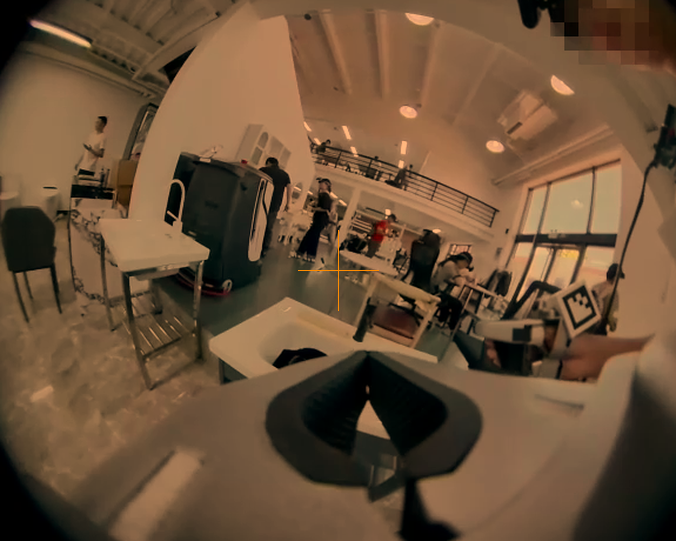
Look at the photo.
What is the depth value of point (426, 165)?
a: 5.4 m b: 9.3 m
a
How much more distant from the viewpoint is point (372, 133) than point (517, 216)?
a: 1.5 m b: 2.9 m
a
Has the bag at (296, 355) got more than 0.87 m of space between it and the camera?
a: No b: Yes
a
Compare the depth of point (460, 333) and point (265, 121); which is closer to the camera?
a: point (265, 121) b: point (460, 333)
b
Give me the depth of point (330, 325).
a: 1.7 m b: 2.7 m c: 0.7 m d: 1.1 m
c
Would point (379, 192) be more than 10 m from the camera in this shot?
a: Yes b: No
b
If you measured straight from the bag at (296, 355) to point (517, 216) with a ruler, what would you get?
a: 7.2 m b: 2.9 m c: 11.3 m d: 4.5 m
a
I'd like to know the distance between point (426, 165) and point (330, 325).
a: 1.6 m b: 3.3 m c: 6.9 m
c
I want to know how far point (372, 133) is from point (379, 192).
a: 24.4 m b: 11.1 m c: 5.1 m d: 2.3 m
d
